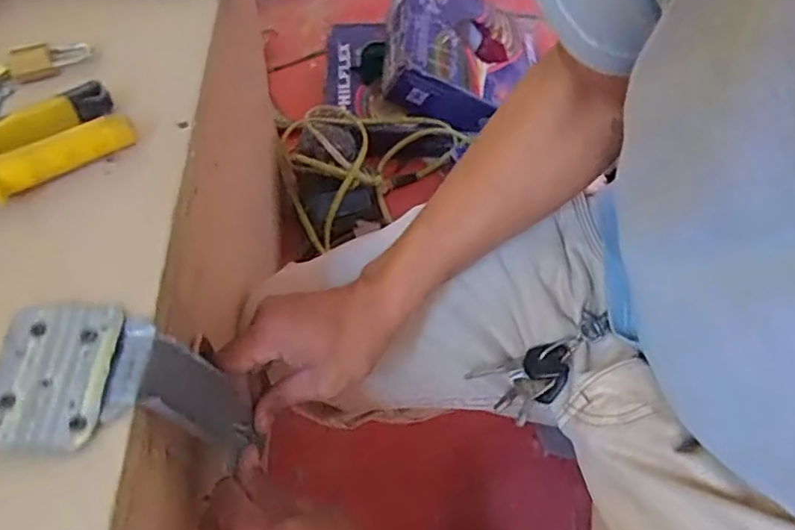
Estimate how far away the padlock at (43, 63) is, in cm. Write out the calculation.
Opposite edges: (6, 69), (93, 53)
Physical size: about 6.5 cm
Apparent size = sqrt((93 - 6)^2 + (69 - 53)^2) = 88 px
Focal length: about 600 px
Depth = focal length * physical size / apparent size = 600 * 6.5 / 88 = 44.3 cm
